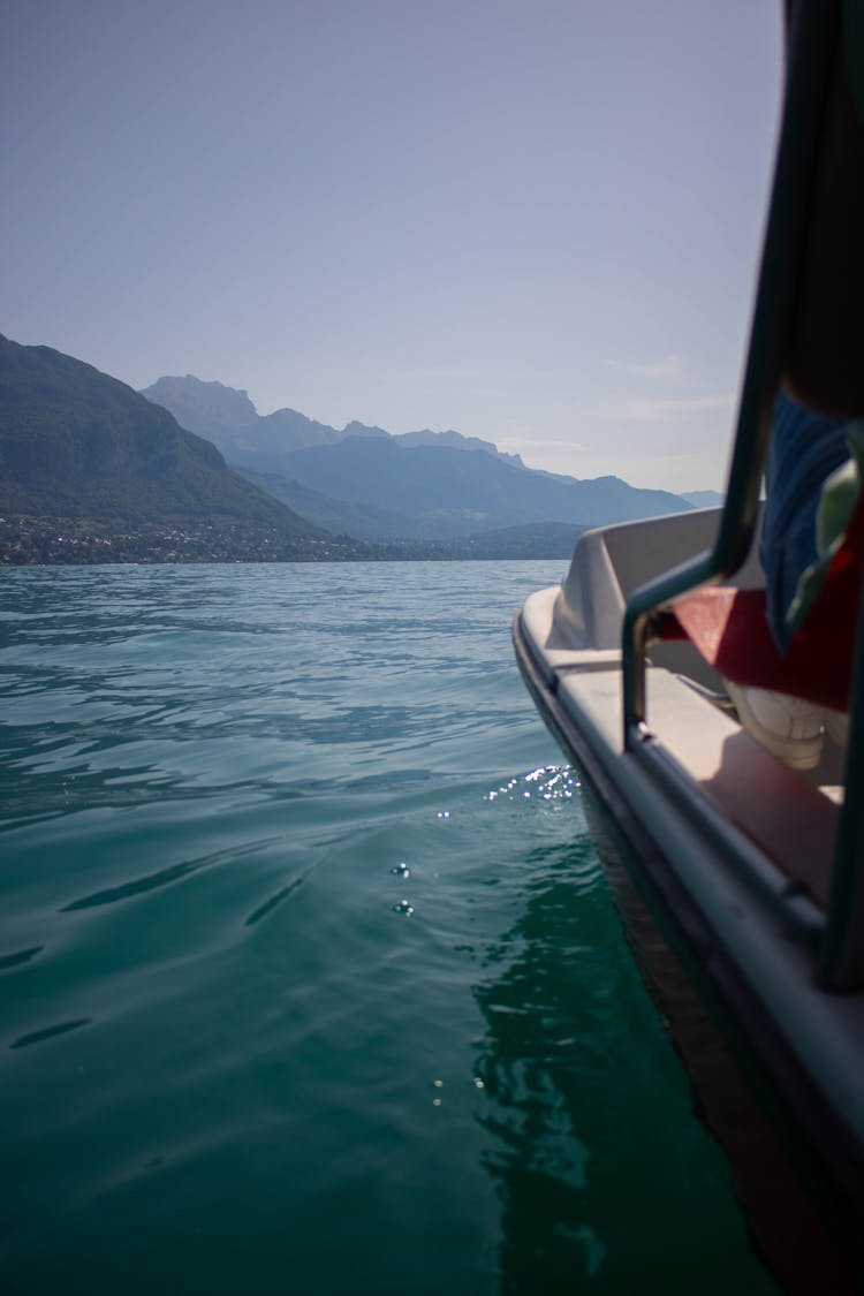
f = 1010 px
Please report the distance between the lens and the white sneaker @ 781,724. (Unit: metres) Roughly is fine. Along the camera's viewing axis, the white sneaker @ 781,724 is 1.86 m out.
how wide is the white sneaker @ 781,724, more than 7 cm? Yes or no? yes
